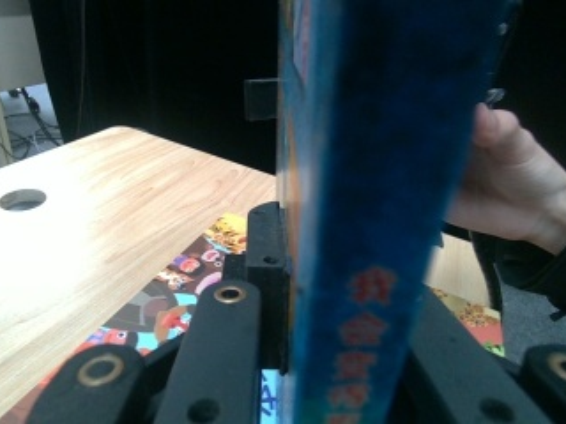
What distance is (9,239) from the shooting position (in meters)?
0.37

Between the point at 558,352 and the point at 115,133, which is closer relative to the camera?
the point at 558,352

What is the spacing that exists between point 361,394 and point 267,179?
51.2cm

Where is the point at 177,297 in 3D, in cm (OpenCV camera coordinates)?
(-7.7, 6.3, 27.6)

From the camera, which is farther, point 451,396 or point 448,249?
point 448,249

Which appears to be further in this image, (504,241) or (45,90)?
(45,90)

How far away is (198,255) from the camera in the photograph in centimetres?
32.0

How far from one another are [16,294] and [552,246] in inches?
16.65

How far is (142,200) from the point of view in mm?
464

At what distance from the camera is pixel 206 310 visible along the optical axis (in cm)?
6.9

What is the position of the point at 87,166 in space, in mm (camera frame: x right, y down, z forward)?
(-270, -62, 509)

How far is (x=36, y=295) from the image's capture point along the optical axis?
31.7cm

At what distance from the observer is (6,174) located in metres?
0.46

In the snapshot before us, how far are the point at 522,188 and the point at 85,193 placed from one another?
0.45 metres

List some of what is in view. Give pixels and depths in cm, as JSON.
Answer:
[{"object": "book", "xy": [377, 219], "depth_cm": 4.3}]

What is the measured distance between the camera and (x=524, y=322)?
1.39 meters

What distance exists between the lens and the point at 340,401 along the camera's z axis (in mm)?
60

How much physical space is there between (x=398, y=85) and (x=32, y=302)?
365 mm
